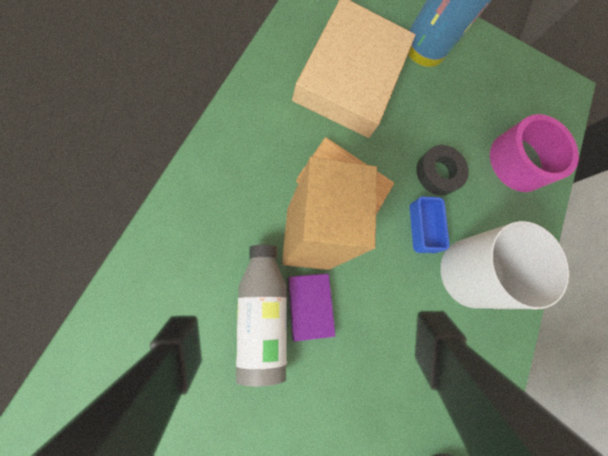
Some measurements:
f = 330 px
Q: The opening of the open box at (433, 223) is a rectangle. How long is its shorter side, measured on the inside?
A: approximately 0.03 m
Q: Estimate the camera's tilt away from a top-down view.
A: approximately 17°
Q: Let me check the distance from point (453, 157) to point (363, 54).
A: approximately 0.18 m
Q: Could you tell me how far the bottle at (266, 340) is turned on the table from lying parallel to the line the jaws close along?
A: approximately 90°
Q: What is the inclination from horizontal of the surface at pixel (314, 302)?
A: approximately 0°
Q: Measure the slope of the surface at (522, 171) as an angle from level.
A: approximately 90°
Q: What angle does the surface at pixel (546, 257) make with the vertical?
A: approximately 0°
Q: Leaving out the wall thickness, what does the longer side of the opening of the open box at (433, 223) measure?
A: approximately 0.06 m
